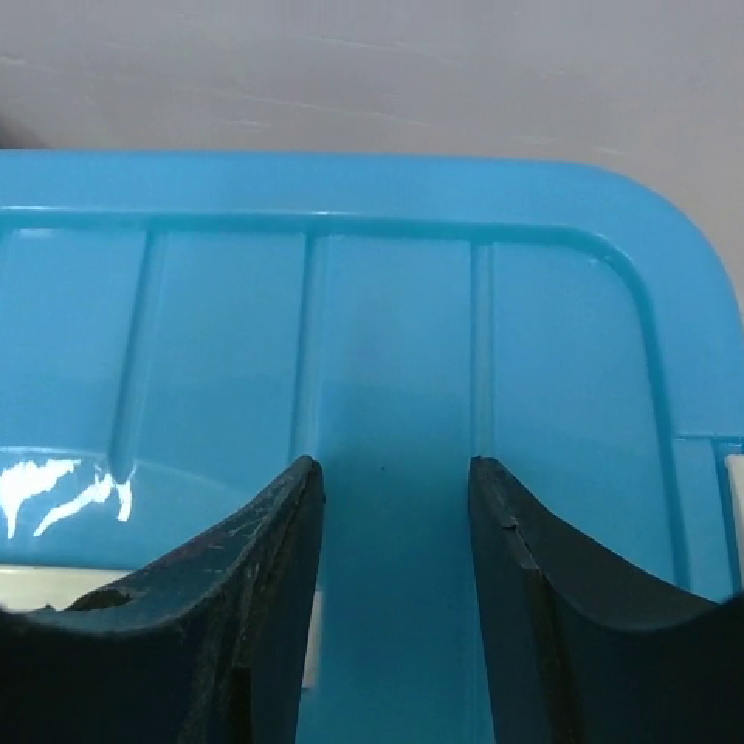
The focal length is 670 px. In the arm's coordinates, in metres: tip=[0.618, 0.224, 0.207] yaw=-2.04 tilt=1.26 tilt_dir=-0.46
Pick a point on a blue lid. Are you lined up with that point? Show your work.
Blue lid: at (76, 329)
Spot straight below the gripper: (399, 470)
Error right in the picture ≈ -0.081 m
Error up in the picture ≈ 0.036 m
Picture right, in the arm's axes = (cos(yaw), sin(yaw)) = (cos(-2.04), sin(-2.04)) = (-0.452, -0.892)
Picture up, in the arm's axes = (-sin(yaw), cos(yaw)) = (0.892, -0.452)
Move = error right · picture right + error up · picture up = -0.081 · (-0.452, -0.892) + 0.036 · (0.892, -0.452) = (0.069, 0.056) m
Goal = tip + move = (0.618, 0.224) + (0.069, 0.056) = (0.687, 0.280) m
Length of the move = √(0.069² + 0.056²) = 0.089 m
Lined up (within 0.02 m)? 0.089 ≥ 0.02, so no
